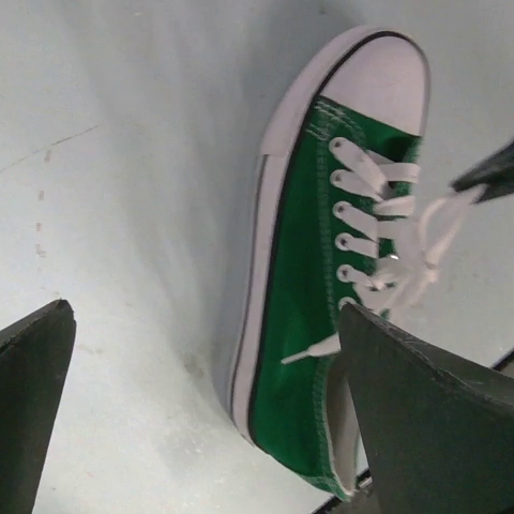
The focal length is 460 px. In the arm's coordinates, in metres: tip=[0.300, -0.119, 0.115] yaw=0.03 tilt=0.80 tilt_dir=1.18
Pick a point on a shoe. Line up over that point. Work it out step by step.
Shoe: pixel (337, 171)
Going straight down, the gripper lands at: (125, 259)
Gap right in the picture ≈ 0.106 m
Gap up in the picture ≈ 0.047 m
Picture right, in the arm's axes = (cos(yaw), sin(yaw)) = (cos(0.03), sin(0.03)) = (1.000, 0.030)
Picture up, in the arm's axes = (-sin(yaw), cos(yaw)) = (-0.030, 1.000)
Move = gap right × picture right + gap up × picture up = 0.106 × (1.000, 0.030) + 0.047 × (-0.030, 1.000) = (0.105, 0.050) m
Target = tip + move = (0.300, -0.119) + (0.105, 0.050) = (0.405, -0.069) m
Distance to move = √(0.105² + 0.050²) = 0.116 m
Already lined up (within 0.02 m)? 0.116 ≥ 0.02, so no
